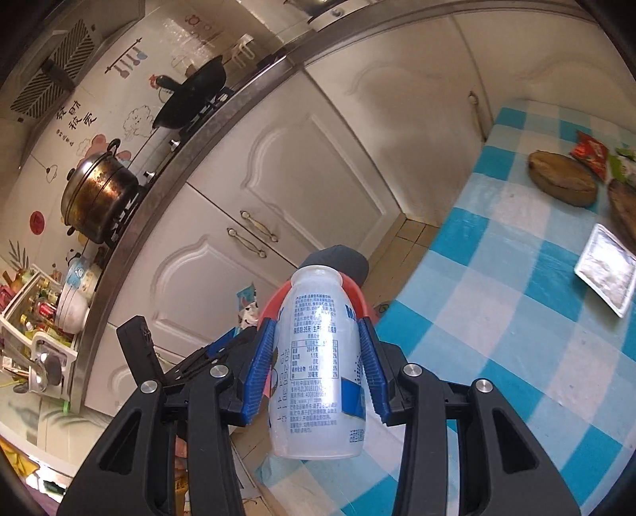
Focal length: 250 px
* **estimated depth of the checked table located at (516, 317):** 13.7 centimeters
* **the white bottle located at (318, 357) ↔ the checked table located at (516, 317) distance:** 15.5 centimeters
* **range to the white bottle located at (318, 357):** 9.1 centimeters
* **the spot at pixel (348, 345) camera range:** 9.8 centimeters
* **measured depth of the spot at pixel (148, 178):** 47.2 centimeters
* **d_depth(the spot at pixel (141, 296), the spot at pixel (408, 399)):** 41.5 centimeters
